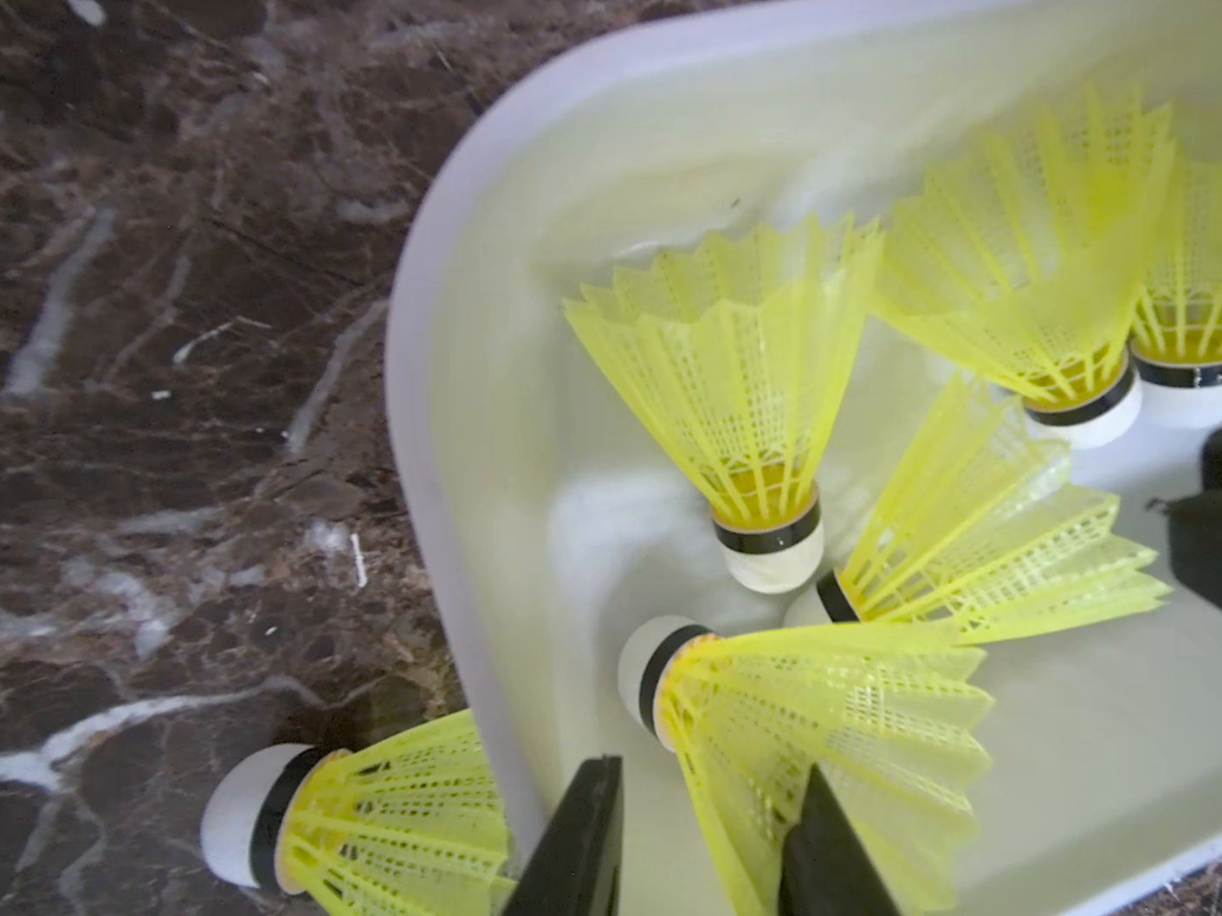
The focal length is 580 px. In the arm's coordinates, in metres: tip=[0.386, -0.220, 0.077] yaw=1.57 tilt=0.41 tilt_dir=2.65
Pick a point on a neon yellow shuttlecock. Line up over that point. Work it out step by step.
Neon yellow shuttlecock: pixel (734, 409)
Where the gripper would land: (696, 784)
Gap right in the image ≈ 0.012 m
Gap up in the image ≈ 0.056 m
Image right, in the arm's axes = (cos(yaw), sin(yaw)) = (cos(1.57), sin(1.57)) = (0.001, 1.000)
Image up, in the arm's axes = (-sin(yaw), cos(yaw)) = (-1.000, 0.001)
Move = gap right × image right + gap up × image up = 0.012 × (0.001, 1.000) + 0.056 × (-1.000, 0.001) = (-0.056, 0.012) m
New position = tip + move = (0.386, -0.220) + (-0.056, 0.012) = (0.330, -0.208) m
Length of the move = √((-0.056)² + 0.012²) = 0.057 m
Lined up to begin with (within 0.02 m)? 0.057 ≥ 0.02, so no
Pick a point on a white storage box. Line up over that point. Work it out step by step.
White storage box: pixel (1162, 734)
Where the gripper would land: (696, 784)
Gap right in the image ≈ 0.122 m
Gap up in the image ≈ -0.020 m, after correcting for the viewing angle (in raw pixels, the point is above the landing spot)
Image right, in the arm's axes = (cos(yaw), sin(yaw)) = (cos(1.57), sin(1.57)) = (0.001, 1.000)
Image up, in the arm's axes = (-sin(yaw), cos(yaw)) = (-1.000, 0.001)
Move = gap right × image right + gap up × image up = 0.122 × (0.001, 1.000) + (-0.020) × (-1.000, 0.001) = (0.020, 0.122) m
New position = tip + move = (0.386, -0.220) + (0.020, 0.122) = (0.406, -0.098) m
Length of the move = √(0.020² + 0.122²) = 0.124 m
Lined up to begin with (within 0.02 m)? 0.124 ≥ 0.02, so no
